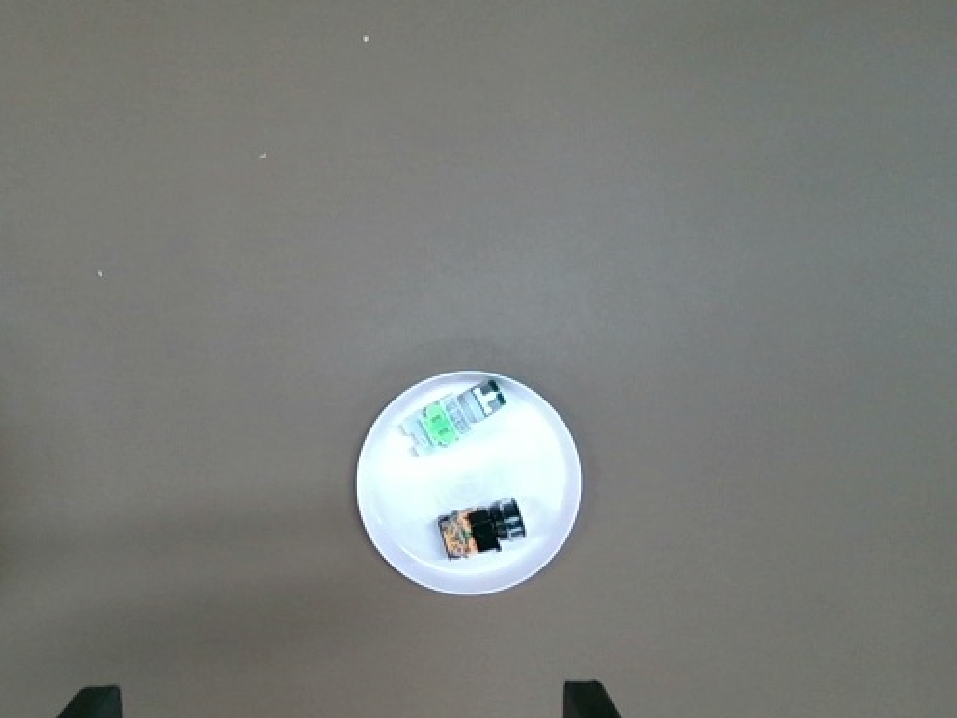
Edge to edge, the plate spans 7.2 inches.
